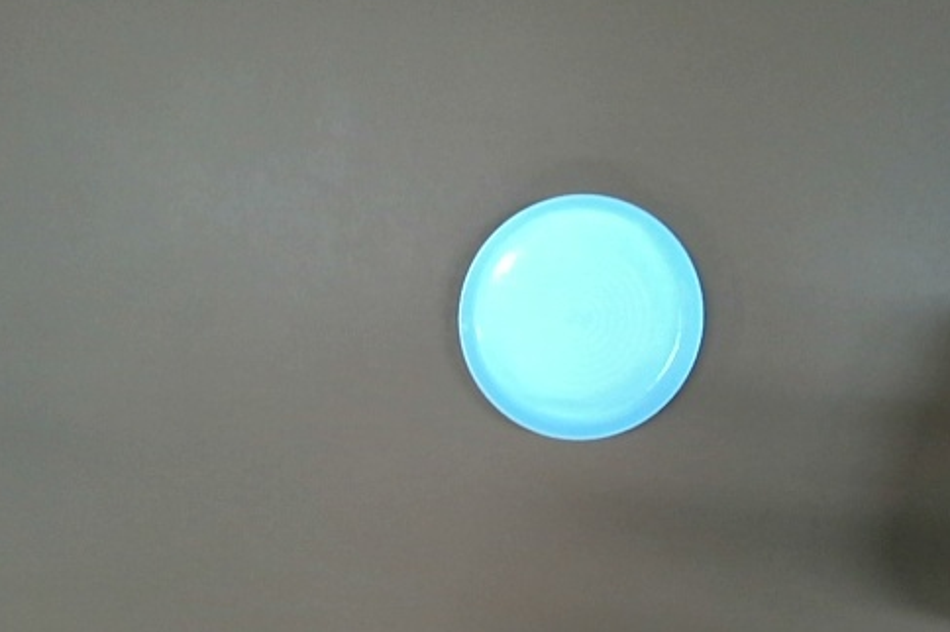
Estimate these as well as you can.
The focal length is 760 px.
The camera is separated from the blue plate near (581,316) by 23.3 inches.
The blue plate near (581,316) is approximately 7.4 inches in width.
